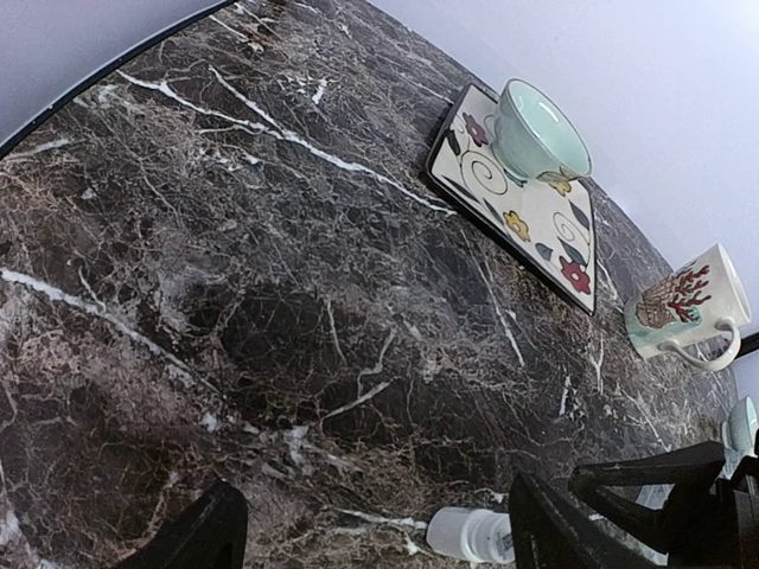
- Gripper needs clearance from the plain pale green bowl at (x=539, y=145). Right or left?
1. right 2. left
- 2
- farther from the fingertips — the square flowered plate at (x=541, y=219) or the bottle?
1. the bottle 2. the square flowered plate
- 2
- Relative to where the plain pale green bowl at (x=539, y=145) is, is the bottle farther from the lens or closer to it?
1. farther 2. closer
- 2
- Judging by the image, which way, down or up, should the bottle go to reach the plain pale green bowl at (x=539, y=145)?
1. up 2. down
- 1
